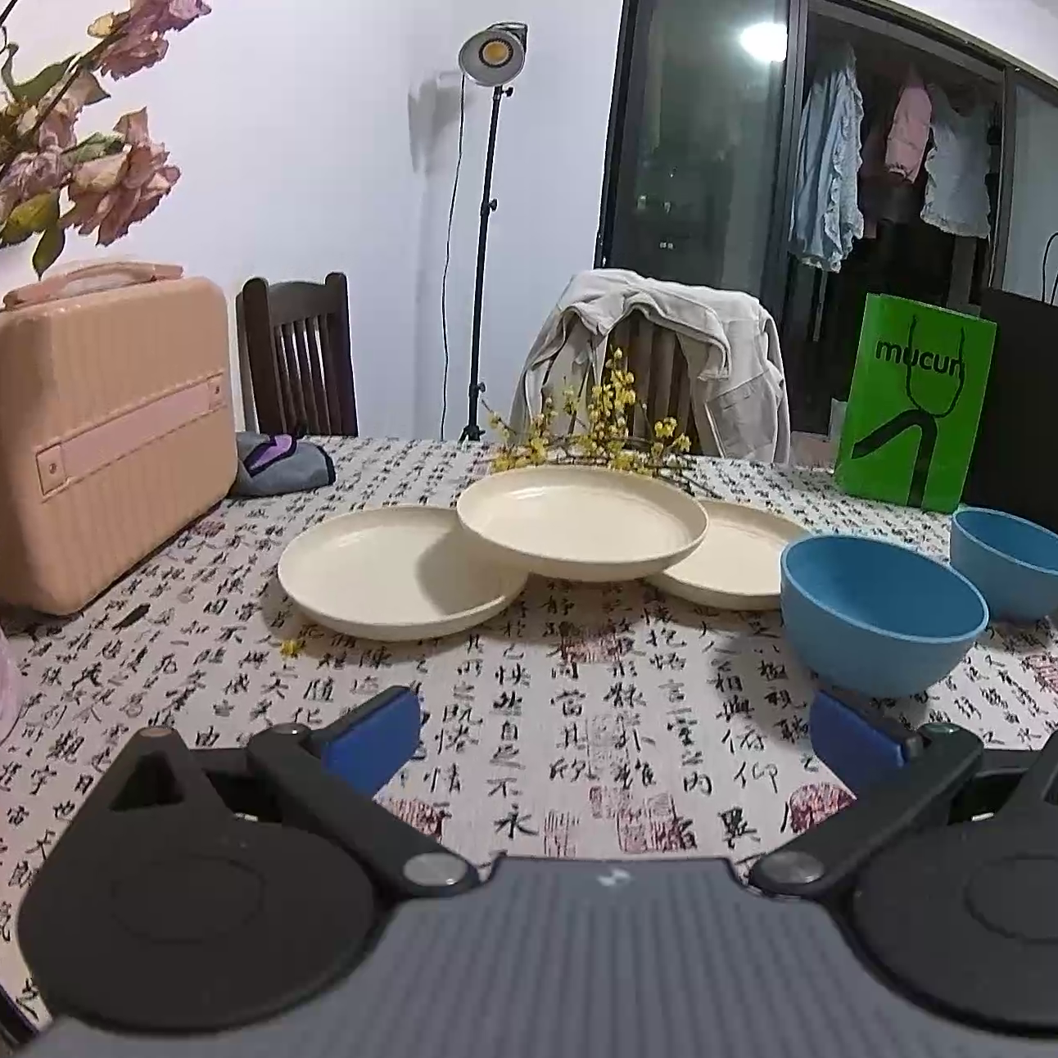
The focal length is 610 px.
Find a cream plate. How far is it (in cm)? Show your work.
Location: (565, 522)
Edges: (458, 513), (703, 534)
Size in pixels = √((703 − 458)² + (534 − 513)²) = 246 px
Actual size ≈ 19.9 cm
Distance from the camera = focal length × actual size ÷ size in pixels = 610 × 19.9 ÷ 246 = 49.3 cm
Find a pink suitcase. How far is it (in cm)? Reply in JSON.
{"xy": [101, 429], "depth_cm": 34.3}
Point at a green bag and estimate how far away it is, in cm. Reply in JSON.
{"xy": [924, 359], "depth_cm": 70.4}
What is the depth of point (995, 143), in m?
2.28
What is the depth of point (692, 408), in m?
1.46
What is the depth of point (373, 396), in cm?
157.7
